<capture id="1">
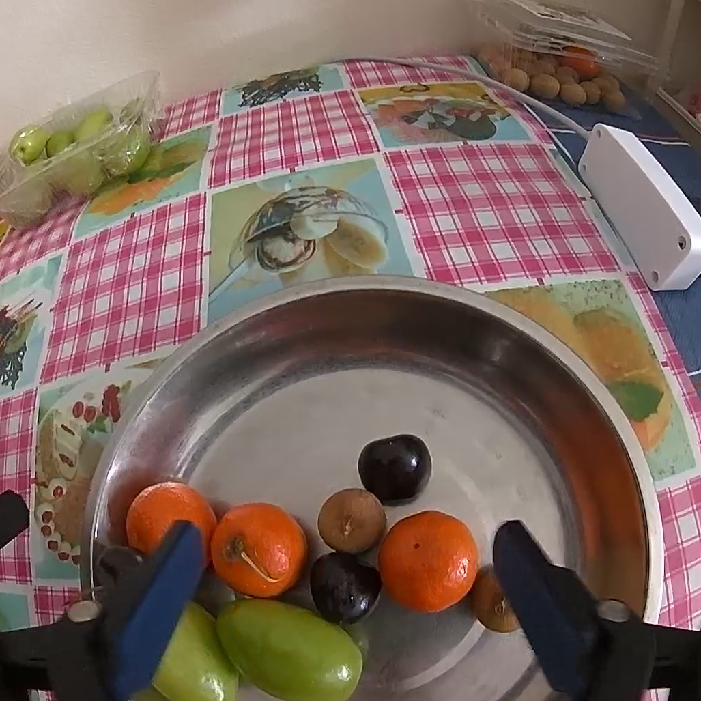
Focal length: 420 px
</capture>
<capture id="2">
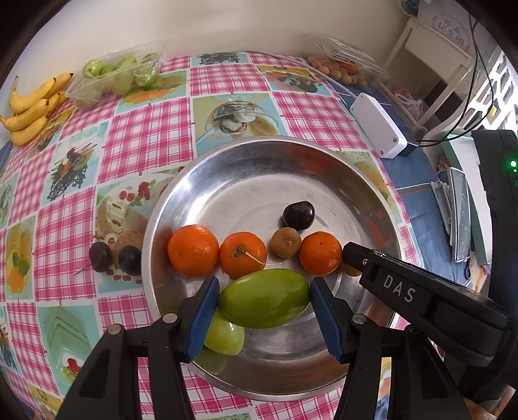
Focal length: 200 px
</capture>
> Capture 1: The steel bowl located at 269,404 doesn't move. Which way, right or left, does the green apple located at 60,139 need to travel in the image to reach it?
right
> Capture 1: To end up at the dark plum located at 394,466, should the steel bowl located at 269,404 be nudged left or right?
right
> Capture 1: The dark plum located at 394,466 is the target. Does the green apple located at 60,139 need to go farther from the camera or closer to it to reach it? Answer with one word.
closer
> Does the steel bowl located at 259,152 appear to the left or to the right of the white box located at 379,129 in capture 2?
left
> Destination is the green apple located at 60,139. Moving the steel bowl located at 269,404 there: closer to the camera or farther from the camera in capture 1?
farther
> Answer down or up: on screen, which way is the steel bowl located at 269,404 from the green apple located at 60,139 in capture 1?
down
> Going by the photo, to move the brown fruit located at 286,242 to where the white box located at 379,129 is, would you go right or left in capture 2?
right
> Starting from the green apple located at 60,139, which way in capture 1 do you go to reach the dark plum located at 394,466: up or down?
down
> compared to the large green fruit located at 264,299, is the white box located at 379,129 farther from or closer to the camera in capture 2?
farther
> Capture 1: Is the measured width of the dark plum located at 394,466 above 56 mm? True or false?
false
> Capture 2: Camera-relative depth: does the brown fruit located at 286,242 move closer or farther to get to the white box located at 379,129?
farther
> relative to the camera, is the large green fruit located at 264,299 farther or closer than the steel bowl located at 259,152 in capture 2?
closer
